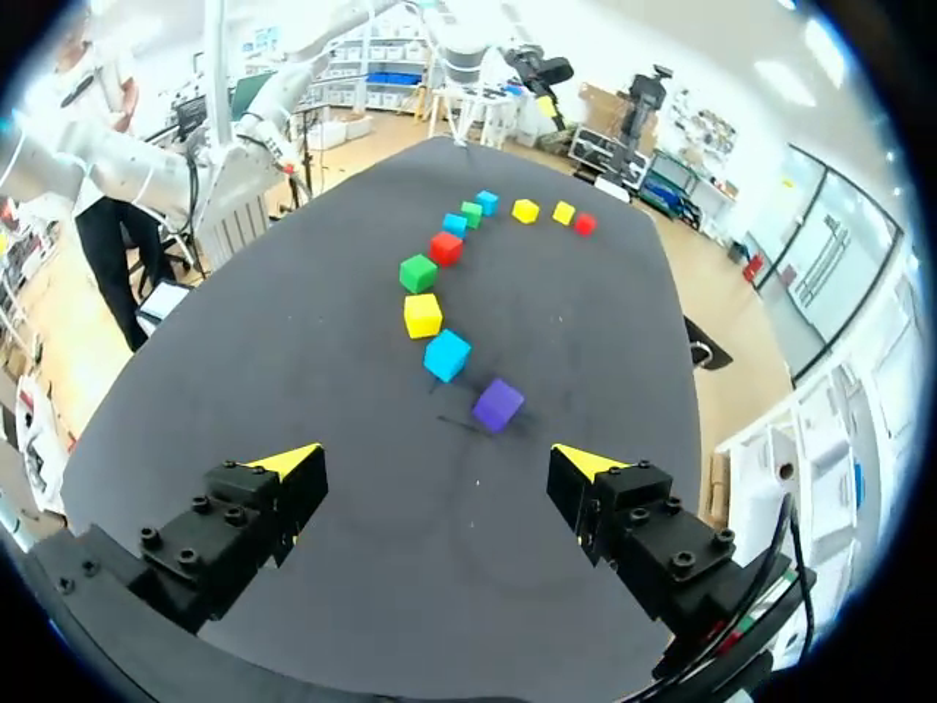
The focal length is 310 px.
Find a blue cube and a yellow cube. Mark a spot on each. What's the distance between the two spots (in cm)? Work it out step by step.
Blue cube: at (447, 352), depth ~ 27.4 cm
Yellow cube: at (420, 308), depth ~ 30.0 cm
Difference in the image plane ~ 4.9 cm
Depth difference = 30.0 - 27.4 = 2.6 cm
Distance = sqrt(difference in the image plane**2 + depth difference**2) = sqrt(4.9**2 + 2.6**2) = 5.5 cm
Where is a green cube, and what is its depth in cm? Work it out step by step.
Location: (417, 271)
Edges: (405, 288), (430, 259)
Size in the image = sqrt((430 - 405)**2 + (288 - 259)**2) = 38 px
Real size ~ 4.4 cm
Distance = focal length * real size / size in the image = 310 * 4.4 / 38 = 35.9 cm
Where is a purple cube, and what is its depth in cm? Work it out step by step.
Location: (499, 403)
Edges: (483, 423), (511, 387)
Size in the image = sqrt((511 - 483)**2 + (423 - 387)**2) = 46 px
Real size ~ 3.9 cm
Distance = focal length * real size / size in the image = 310 * 3.9 / 46 = 26.3 cm
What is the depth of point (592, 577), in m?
0.183
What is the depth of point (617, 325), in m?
0.367
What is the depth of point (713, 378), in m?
1.344
